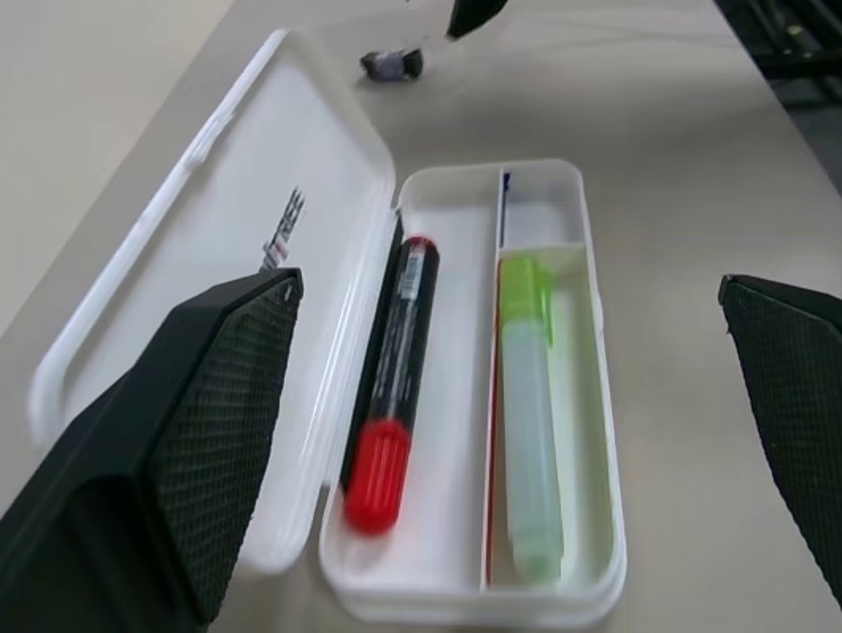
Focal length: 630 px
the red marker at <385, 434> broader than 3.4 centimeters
Nope
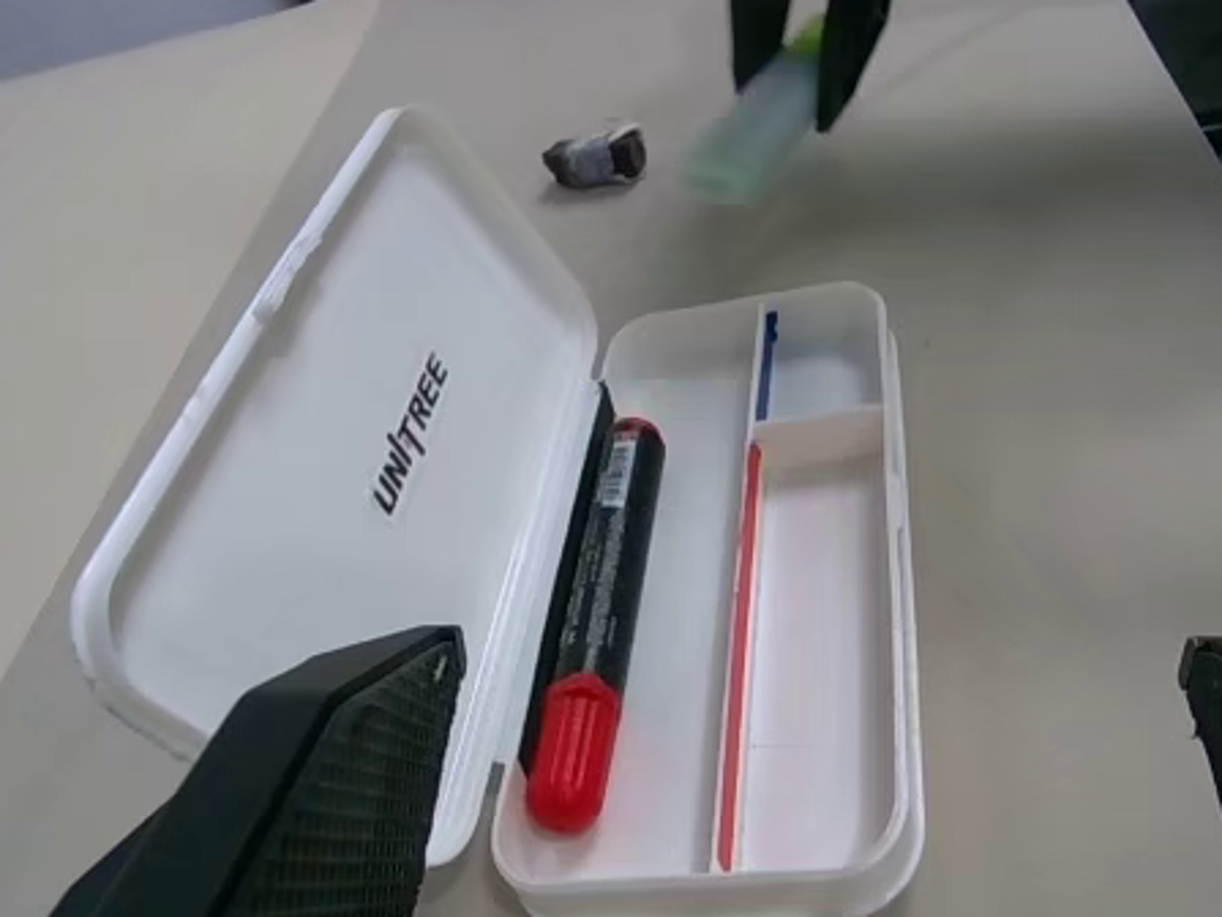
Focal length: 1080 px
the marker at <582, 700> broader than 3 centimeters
Nope
